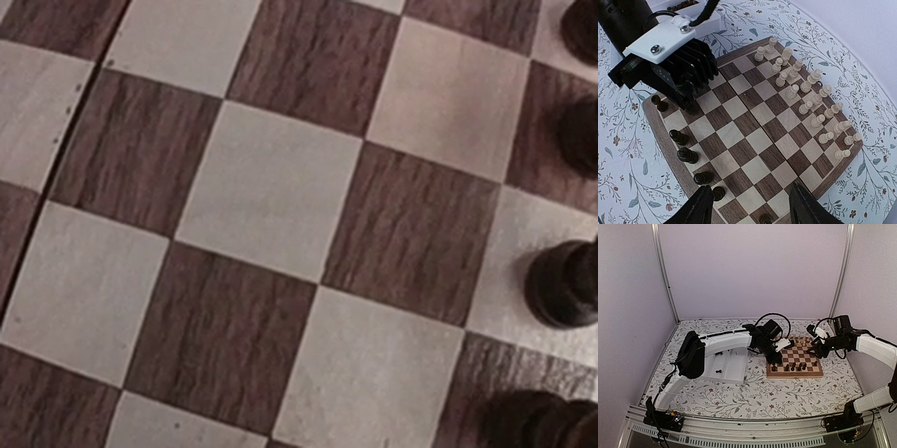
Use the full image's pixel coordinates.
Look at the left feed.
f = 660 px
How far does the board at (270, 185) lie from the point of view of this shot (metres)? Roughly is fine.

~0.13 metres.

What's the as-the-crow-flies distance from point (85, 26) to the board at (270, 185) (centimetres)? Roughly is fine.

~6 centimetres.

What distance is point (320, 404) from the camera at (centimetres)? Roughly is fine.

~12 centimetres.

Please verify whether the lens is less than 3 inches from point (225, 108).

No.

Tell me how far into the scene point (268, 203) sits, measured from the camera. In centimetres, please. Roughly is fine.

~13 centimetres.

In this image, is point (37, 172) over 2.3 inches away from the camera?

Yes.

